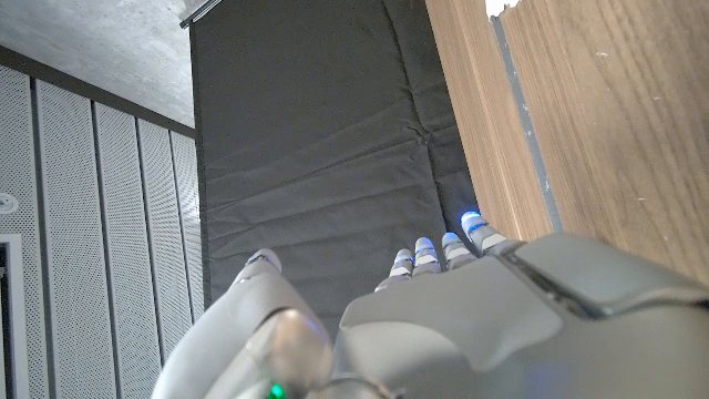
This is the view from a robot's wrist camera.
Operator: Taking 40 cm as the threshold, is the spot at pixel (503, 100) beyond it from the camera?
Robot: no
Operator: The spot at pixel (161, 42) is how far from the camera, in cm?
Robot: around 110.1 cm
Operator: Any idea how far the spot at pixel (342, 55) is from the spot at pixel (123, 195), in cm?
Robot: around 130.4 cm
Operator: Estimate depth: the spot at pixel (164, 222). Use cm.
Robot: around 140.8 cm
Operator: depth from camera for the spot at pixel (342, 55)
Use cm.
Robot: around 71.7 cm
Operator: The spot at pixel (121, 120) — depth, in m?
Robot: around 1.326 m
